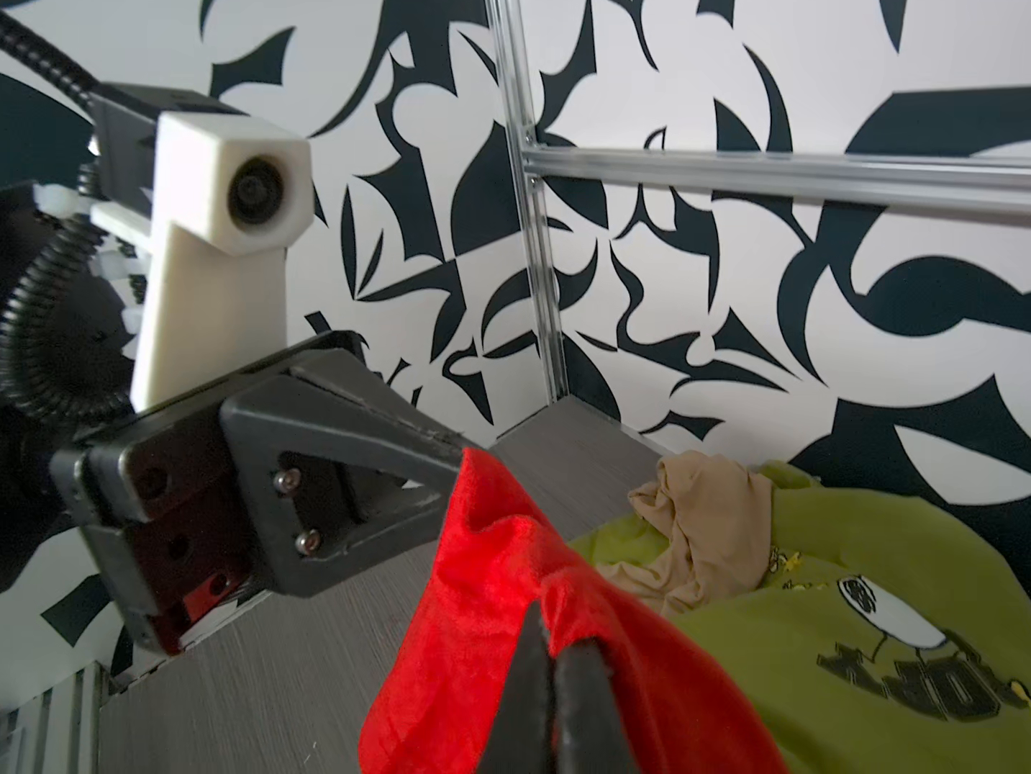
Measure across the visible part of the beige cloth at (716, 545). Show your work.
Real span ≈ 16.0 cm
Edge pixels: (636, 512), (766, 567)
Span in the image = √((766 − 636)² + (567 − 512)²) = 141 px
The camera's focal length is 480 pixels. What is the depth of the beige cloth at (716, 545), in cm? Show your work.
Depth = focal length × real span / span in the image = 480 × 16.0 / 141 = 54.5 cm
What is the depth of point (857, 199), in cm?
41.1
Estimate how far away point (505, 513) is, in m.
0.13
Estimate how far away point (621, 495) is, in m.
0.69
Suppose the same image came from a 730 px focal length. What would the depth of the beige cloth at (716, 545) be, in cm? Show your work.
Depth = focal length × real span / span in the image = 730 × 16.0 / 141 = 82.8 cm
